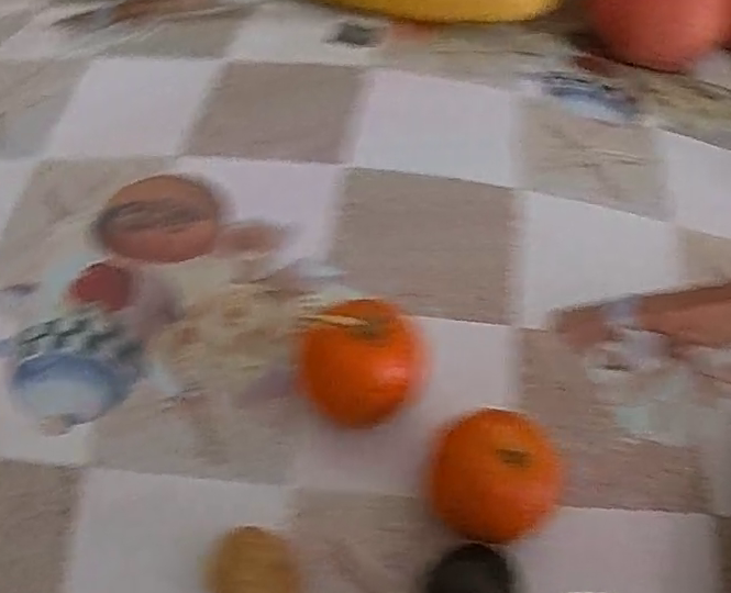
How far is the surface at column 258, row 395 away from the brown fruit seen at column 254, row 575?
A. 10.3 centimetres
B. 6.3 centimetres
C. 28.2 centimetres
D. 17.1 centimetres
Answer: B. 6.3 centimetres
The brown fruit seen at column 254, row 575 and the surface at column 259, row 26: which is further from the camera?
A. the surface at column 259, row 26
B. the brown fruit seen at column 254, row 575
Answer: A. the surface at column 259, row 26
So how far is the surface at column 338, row 465 from the surface at column 251, row 322?
A. 5.7 centimetres
B. 10.4 centimetres
Answer: A. 5.7 centimetres
